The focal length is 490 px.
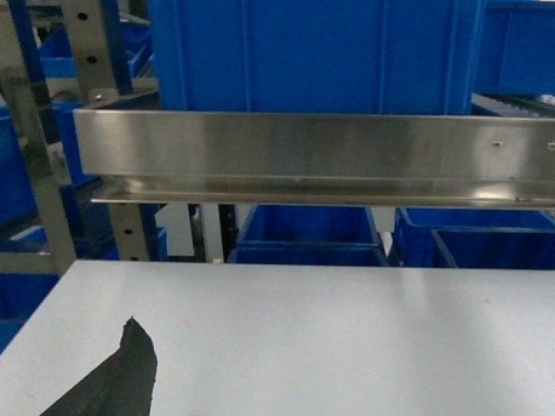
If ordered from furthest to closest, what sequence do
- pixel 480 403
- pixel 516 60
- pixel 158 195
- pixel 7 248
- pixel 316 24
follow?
pixel 516 60
pixel 7 248
pixel 158 195
pixel 316 24
pixel 480 403

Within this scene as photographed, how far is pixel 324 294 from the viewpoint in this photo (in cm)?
55.1

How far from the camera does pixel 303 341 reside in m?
0.48

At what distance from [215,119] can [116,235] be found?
346mm

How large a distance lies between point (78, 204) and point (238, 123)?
1.199 ft

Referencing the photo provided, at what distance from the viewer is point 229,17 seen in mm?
505

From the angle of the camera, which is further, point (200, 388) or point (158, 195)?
point (158, 195)

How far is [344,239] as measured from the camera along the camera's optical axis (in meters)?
1.60

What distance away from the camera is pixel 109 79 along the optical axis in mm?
649

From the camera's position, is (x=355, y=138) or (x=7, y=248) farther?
(x=7, y=248)

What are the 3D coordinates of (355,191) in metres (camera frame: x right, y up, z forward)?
(0.088, 0.019, 0.543)

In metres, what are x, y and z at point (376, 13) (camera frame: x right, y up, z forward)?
(0.098, 0.191, 0.488)

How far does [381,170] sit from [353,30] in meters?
0.14

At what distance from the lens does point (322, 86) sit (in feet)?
1.72

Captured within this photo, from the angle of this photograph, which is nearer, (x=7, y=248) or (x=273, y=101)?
(x=273, y=101)

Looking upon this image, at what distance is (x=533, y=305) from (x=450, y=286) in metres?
0.09

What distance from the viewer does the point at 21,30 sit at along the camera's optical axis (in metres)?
0.63

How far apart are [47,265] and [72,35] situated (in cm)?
35.4

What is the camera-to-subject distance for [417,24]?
489 millimetres

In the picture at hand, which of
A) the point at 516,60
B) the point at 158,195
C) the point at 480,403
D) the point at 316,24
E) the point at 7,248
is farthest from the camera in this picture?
the point at 516,60

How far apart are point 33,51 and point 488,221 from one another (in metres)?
1.19

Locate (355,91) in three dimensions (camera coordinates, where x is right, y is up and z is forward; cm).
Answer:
(8.3, 12.3, 51.9)

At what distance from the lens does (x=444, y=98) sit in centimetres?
51.1
